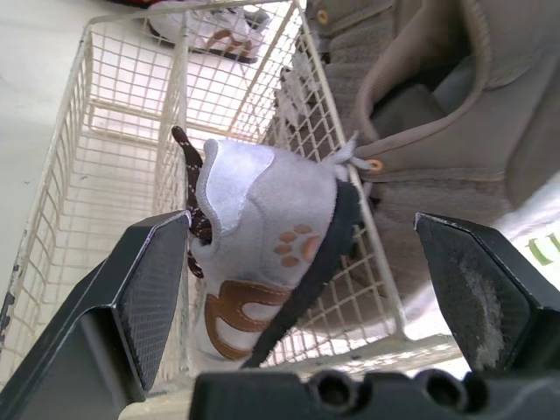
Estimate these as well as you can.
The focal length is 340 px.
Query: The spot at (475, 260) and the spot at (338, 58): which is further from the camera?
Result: spot at (338, 58)
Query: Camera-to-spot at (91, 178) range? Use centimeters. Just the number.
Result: 29.8
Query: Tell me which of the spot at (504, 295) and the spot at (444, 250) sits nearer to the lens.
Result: spot at (504, 295)
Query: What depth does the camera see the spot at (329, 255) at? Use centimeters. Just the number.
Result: 12.7
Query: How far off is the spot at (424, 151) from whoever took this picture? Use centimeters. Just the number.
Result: 13.1
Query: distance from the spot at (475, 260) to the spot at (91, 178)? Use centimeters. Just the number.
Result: 30.9
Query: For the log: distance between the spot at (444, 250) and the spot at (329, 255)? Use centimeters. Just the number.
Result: 4.7
